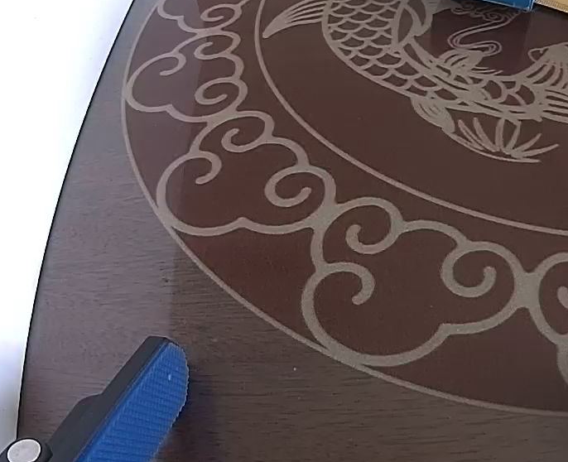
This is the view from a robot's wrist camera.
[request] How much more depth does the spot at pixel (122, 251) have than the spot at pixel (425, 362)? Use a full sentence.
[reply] The depth gap between the spot at pixel (425, 362) and the farther spot at pixel (122, 251) is 3.4 cm.
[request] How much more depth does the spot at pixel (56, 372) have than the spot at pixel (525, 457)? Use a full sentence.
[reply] The depth gap between the spot at pixel (525, 457) and the farther spot at pixel (56, 372) is 3.4 cm.
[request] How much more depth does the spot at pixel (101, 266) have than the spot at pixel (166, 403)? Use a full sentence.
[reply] The depth gap between the spot at pixel (166, 403) and the farther spot at pixel (101, 266) is 3.8 cm.
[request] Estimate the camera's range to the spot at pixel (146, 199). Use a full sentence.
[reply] Along the camera's viewing axis, the spot at pixel (146, 199) is 15.7 cm out.
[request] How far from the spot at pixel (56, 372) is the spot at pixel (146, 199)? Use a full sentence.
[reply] In the real scene, the spot at pixel (146, 199) and the spot at pixel (56, 372) are separated by 6.0 cm, point to point.
